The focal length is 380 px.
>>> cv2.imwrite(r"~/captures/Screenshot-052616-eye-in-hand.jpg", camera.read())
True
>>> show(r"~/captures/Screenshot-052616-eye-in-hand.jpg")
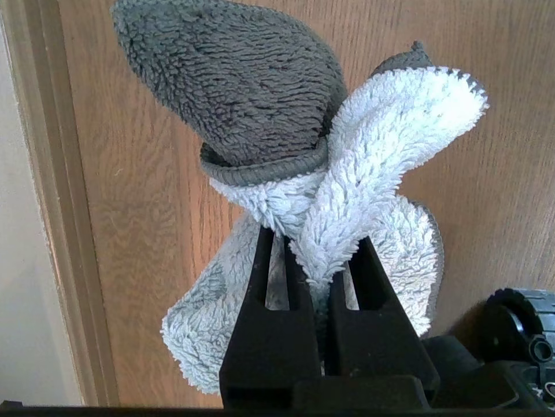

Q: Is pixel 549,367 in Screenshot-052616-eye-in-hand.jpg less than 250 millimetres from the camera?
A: No
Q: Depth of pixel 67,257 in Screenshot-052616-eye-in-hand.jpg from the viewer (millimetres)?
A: 454 millimetres
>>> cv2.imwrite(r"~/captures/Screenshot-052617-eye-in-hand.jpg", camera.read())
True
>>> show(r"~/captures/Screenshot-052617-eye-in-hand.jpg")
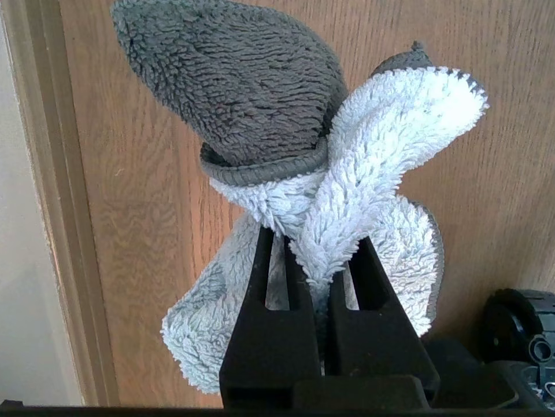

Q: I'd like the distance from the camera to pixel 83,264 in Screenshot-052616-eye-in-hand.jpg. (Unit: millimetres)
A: 489 millimetres
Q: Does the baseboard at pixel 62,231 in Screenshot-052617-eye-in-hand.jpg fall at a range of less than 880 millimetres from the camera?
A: Yes
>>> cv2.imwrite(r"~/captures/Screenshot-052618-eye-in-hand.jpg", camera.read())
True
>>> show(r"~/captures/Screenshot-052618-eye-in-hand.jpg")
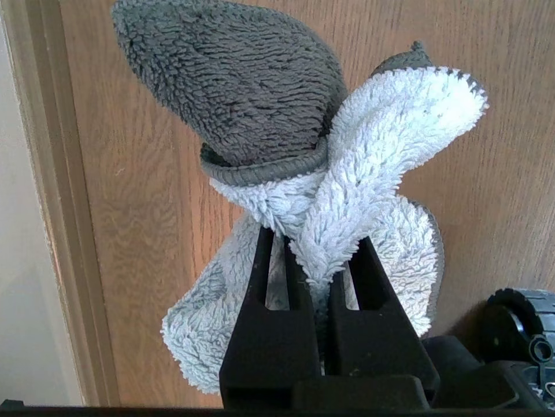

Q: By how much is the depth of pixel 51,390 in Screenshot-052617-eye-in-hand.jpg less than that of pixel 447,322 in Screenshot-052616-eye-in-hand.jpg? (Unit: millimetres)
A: 102 millimetres
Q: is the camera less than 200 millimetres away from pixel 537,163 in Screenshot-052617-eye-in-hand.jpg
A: No
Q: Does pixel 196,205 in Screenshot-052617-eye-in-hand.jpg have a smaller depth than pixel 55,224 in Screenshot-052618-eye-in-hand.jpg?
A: No
